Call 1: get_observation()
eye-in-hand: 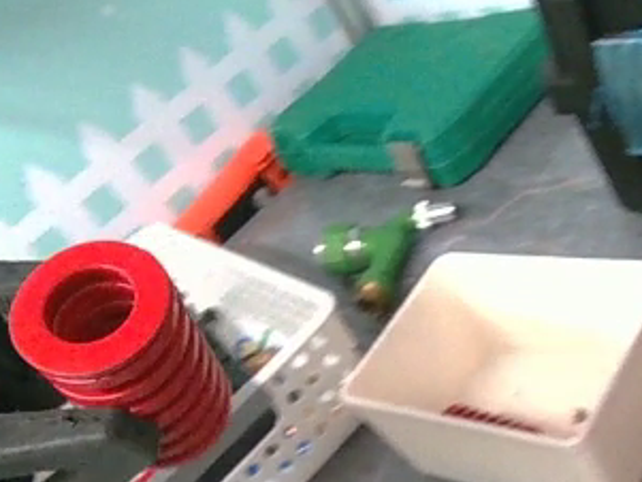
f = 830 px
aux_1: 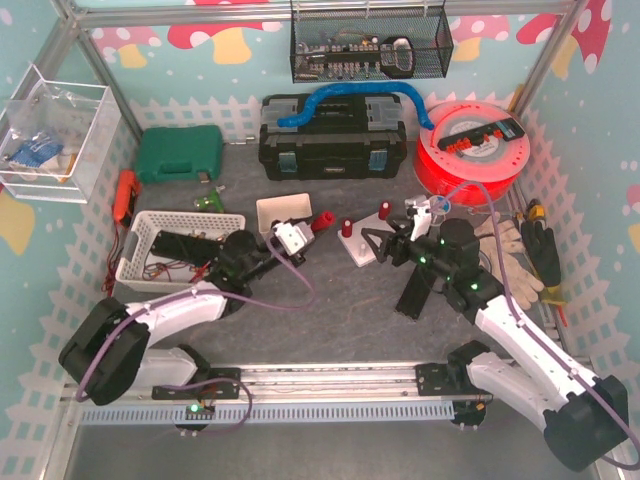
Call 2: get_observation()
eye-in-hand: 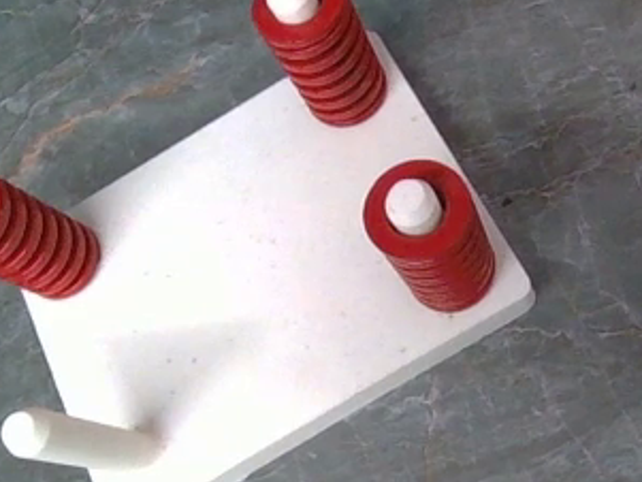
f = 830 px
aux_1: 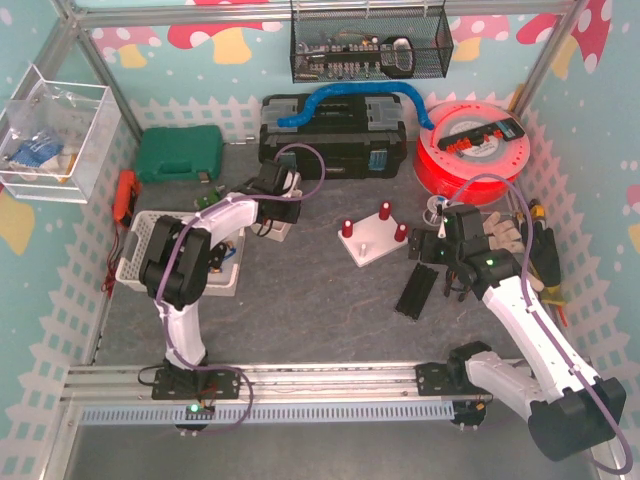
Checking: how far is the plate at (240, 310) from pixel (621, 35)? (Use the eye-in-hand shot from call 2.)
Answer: 16.5 cm
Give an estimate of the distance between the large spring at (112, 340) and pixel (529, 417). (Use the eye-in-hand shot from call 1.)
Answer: 31.5 cm
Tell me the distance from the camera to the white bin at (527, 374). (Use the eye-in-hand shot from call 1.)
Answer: 45.0 cm
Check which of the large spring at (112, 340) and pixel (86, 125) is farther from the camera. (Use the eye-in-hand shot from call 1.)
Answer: pixel (86, 125)
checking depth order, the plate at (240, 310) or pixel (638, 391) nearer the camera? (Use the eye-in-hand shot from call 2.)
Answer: pixel (638, 391)
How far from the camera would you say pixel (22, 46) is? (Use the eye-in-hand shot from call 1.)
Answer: 72.3 cm
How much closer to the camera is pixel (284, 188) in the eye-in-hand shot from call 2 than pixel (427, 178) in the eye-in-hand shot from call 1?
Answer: 36.0 cm
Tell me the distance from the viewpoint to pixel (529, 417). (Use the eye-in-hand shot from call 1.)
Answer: 42.4 cm
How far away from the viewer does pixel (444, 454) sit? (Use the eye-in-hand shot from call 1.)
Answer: 39.8 cm
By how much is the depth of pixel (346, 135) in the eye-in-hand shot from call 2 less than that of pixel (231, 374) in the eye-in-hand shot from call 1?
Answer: 26.5 cm
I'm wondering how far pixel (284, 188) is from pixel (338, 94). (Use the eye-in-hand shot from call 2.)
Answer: 3.9 cm
